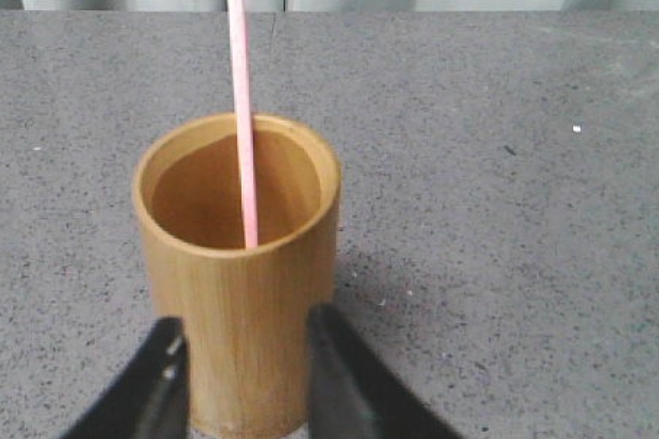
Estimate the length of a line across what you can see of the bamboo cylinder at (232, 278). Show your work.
Physical size ≈ 7.2 cm
Endpoints: (148, 275), (331, 282)
Apparent size = sqrt((331 - 148)^2 + (282 - 275)^2) = 183 px
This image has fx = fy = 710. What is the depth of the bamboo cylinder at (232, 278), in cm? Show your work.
Distance = focal length * physical size / apparent size = 710 * 7.2 / 183 = 27.9 cm
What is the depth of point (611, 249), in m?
0.409
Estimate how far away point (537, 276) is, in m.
0.395
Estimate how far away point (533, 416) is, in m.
0.333
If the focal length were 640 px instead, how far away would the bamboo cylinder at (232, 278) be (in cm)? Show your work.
Distance = focal length * physical size / apparent size = 640 * 7.2 / 183 = 25.2 cm
